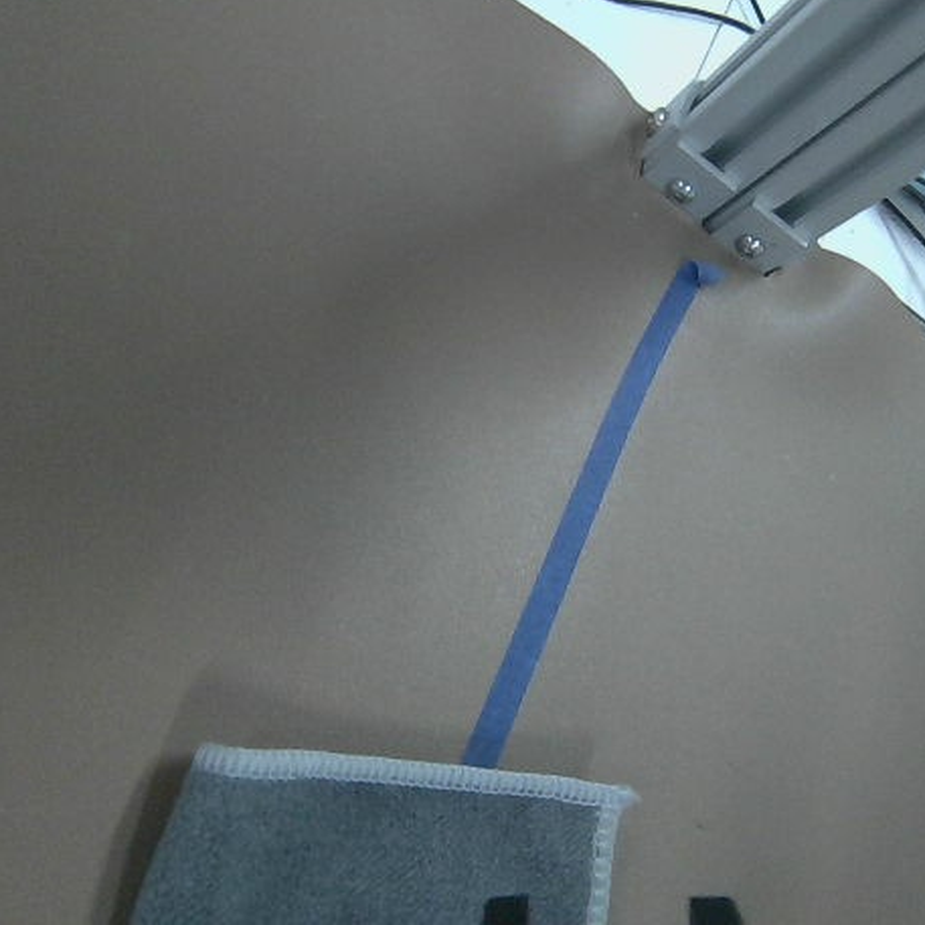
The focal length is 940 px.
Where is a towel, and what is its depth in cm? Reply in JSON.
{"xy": [284, 834], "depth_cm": 21.6}
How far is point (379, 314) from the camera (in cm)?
27.4
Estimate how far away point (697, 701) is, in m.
0.291
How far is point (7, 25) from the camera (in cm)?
24.5
